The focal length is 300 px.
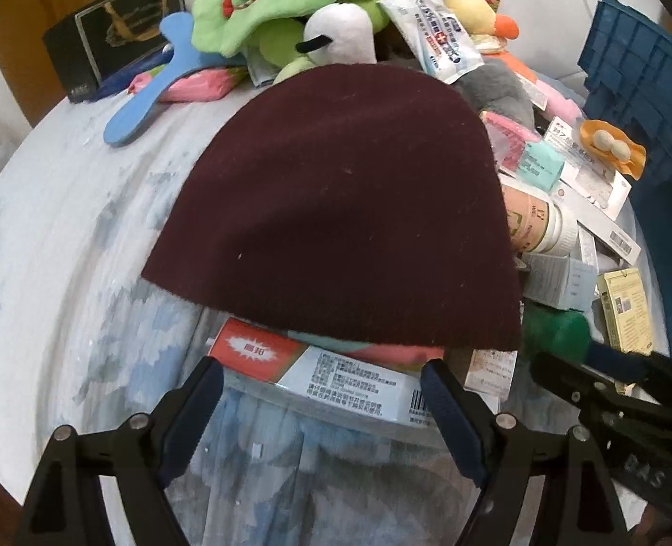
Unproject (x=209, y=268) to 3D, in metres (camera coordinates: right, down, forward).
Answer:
(-0.059, -0.002, 0.128)

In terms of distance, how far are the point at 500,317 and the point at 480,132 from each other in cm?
9.5

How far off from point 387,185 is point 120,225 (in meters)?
0.21

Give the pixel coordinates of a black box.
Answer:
(115,31)

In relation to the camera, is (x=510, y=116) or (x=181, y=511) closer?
(x=181, y=511)

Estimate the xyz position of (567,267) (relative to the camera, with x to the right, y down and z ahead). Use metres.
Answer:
(0.129, -0.004, 0.126)

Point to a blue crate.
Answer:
(645, 117)

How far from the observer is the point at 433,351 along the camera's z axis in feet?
0.40

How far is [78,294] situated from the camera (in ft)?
0.52

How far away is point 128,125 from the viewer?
0.23 metres

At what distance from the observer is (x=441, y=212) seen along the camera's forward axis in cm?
11.4

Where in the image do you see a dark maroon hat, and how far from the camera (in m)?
[339,203], 0.116 m

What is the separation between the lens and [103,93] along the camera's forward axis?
301 millimetres

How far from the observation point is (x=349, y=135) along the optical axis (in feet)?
0.40

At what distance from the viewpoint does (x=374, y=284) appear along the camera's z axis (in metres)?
0.11

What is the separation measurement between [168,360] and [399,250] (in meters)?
0.14

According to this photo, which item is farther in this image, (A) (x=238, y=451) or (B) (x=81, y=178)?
(B) (x=81, y=178)

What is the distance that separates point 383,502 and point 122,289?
21.3 cm

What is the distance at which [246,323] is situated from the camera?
0.407ft

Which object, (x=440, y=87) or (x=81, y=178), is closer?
(x=440, y=87)
